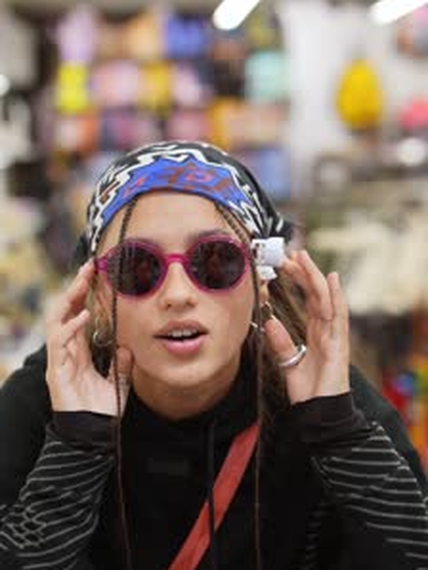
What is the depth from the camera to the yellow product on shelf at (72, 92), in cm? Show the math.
Edges: (71, 63), (71, 114)
Physical span parallel to the image plane ≈ 30.2 cm
Apparent span = 114 - 63 = 51 px
Focal length ≈ 740 px
Depth = focal length · physical span / apparent span = 740 · 30.2 / 51 = 438.2 cm
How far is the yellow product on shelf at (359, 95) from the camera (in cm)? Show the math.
Edges: (359, 58), (359, 132)
Physical span parallel to the image plane ≈ 40.3 cm
Apparent span = 132 - 58 = 74 px
Depth = focal length · physical span / apparent span = 740 · 40.3 / 74 = 403.0 cm
